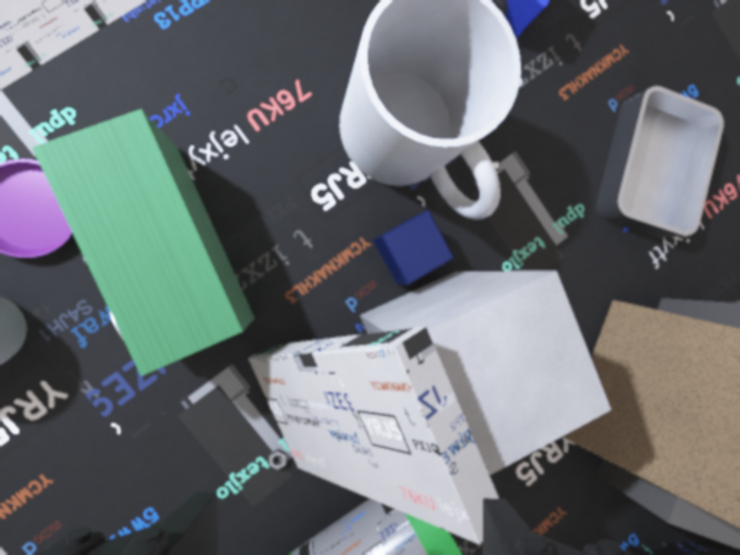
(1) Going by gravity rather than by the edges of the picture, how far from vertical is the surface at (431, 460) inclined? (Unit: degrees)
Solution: 27
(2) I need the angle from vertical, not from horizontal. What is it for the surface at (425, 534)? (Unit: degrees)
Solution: 57
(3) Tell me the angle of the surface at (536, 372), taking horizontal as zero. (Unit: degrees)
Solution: 0
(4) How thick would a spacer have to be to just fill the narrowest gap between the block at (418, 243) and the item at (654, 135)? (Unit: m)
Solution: 0.121
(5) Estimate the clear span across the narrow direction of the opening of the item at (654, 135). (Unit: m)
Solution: 0.057
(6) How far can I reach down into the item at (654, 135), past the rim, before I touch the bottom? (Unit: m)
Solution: 0.018
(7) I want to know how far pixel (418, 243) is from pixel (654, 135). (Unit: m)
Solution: 0.200
